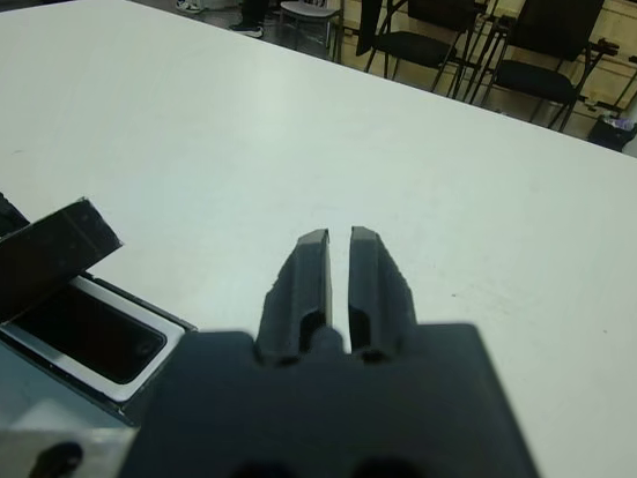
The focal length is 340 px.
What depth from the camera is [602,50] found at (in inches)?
67.08

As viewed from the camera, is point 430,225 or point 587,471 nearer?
point 587,471

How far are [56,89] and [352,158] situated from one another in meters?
0.341

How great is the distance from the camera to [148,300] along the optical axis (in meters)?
0.211

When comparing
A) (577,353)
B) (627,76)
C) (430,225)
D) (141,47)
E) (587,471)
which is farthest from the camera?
(627,76)

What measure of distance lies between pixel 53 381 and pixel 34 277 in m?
0.061

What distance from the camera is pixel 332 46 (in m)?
2.342

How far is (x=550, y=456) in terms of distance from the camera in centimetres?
16.2

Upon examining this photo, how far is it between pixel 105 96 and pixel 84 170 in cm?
15.2

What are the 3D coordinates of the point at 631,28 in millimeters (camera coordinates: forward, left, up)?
(1659, -1611, 1090)

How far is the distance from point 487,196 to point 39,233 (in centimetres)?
33.9

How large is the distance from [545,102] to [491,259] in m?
2.184

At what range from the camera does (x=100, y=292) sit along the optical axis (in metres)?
0.187

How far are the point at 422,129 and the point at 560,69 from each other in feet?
6.745

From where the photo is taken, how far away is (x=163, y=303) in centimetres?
21.0

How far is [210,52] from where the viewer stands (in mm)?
551

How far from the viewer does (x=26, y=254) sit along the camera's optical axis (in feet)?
0.467

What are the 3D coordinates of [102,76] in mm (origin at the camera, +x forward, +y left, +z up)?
(437, 263, 198)

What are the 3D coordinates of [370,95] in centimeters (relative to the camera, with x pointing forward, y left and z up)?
(49.6, -7.5, 20.6)

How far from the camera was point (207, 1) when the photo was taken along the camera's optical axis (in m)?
3.253

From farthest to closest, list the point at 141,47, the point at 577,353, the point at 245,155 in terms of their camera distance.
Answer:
the point at 141,47 → the point at 245,155 → the point at 577,353

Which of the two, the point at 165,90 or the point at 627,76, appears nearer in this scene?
the point at 165,90
